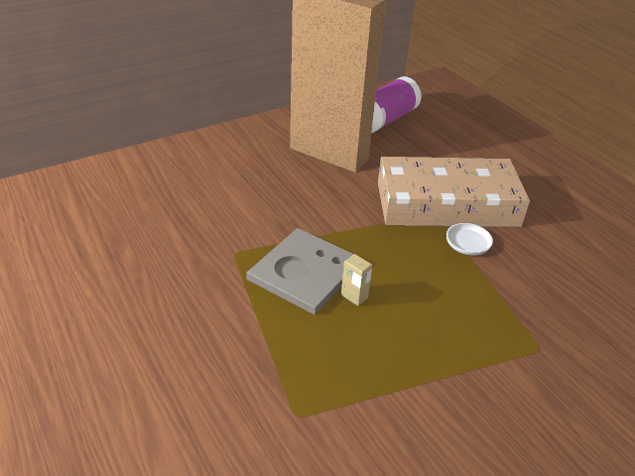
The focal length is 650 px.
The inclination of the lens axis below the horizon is 40 deg.
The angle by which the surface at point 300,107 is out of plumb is 0 deg.
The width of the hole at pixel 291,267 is 4.3 cm.
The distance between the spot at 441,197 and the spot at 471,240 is 7.1 cm.
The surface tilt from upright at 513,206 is 0 deg.
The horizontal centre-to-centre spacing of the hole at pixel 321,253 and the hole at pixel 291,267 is 4.6 cm.
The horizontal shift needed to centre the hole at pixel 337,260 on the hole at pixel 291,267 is 5.9 cm.
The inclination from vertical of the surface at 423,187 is 90 deg.
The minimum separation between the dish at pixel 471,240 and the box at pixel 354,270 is 14.9 cm.
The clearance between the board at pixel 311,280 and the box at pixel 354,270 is 0.8 cm.
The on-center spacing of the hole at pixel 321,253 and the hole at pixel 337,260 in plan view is 2.4 cm.
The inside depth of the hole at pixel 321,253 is 0.7 cm.
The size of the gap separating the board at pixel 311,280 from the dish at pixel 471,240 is 12.4 cm.
